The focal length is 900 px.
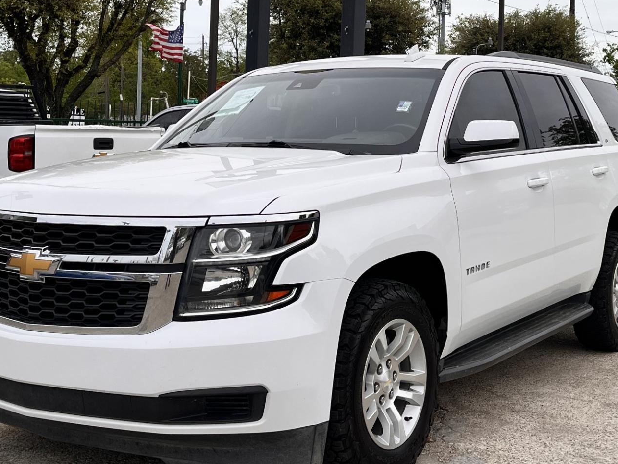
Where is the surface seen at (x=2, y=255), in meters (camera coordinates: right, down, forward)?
(-1.14, 0.09, 3.43)

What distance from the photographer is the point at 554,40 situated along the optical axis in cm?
3869

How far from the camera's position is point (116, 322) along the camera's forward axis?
315 cm

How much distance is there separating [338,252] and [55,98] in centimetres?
2752

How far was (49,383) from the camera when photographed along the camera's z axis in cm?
317

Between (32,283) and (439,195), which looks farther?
(439,195)

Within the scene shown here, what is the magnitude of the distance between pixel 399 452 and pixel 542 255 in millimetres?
1639

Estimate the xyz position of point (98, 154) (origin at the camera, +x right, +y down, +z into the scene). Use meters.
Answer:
(-2.10, -0.77, 9.13)

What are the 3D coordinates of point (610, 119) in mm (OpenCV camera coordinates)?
(2054, -764, 6044)

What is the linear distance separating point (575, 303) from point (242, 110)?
2348 millimetres

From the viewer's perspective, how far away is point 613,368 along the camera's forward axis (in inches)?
217

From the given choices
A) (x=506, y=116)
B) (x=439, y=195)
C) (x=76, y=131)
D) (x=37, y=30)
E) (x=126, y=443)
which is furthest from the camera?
(x=37, y=30)

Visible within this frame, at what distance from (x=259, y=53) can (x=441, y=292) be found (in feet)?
30.1

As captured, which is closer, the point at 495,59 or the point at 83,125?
the point at 495,59

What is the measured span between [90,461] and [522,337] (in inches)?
87.5

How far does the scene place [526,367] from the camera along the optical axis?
18.3ft

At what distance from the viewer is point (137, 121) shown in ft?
81.7

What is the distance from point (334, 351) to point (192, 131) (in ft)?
7.28

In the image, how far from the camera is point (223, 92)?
17.6 feet

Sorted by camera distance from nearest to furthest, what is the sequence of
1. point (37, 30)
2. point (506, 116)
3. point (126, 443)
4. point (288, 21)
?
point (126, 443), point (506, 116), point (37, 30), point (288, 21)

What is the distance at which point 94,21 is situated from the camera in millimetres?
28405

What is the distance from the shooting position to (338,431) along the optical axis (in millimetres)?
3307

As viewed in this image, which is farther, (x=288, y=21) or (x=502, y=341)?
(x=288, y=21)
